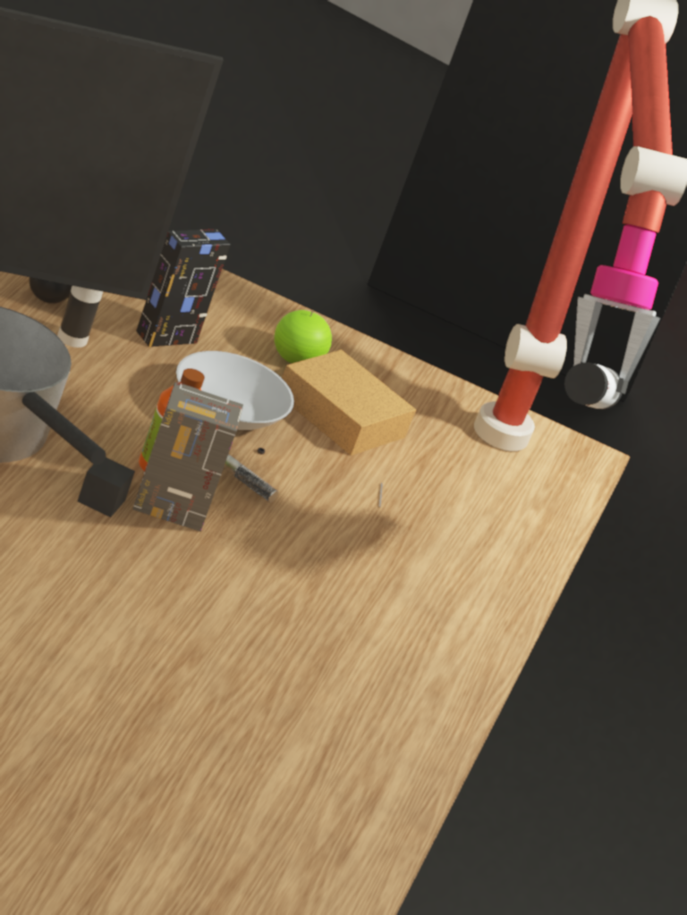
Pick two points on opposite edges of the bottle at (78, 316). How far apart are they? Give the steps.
Physical span ≈ 4.1 cm
Edge pixels: (65, 312), (93, 321)
Apparent span = sqrt((93 - 65)^2 + (321 - 312)^2) = 29 px
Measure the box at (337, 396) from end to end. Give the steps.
Physical span ≈ 17.5 cm
Edge pixels: (296, 363), (393, 441)
Apparent span = sqrt((393 - 296)^2 + (441 - 363)^2) = 124 px
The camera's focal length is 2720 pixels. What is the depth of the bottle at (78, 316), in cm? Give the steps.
Distance from the camera = focal length * physical span / apparent span = 2720 * 4.1 / 29 = 384.6 cm
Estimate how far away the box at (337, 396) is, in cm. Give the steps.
Distance from the camera = focal length * physical span / apparent span = 2720 * 17.5 / 124 = 383.9 cm
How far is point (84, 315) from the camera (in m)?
3.762
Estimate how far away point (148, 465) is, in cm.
347.6
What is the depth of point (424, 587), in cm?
357.7
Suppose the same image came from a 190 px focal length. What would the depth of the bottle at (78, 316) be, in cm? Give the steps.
Distance from the camera = focal length * physical span / apparent span = 190 * 4.1 / 29 = 26.9 cm
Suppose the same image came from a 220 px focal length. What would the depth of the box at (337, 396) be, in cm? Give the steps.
Distance from the camera = focal length * physical span / apparent span = 220 * 17.5 / 124 = 31.0 cm
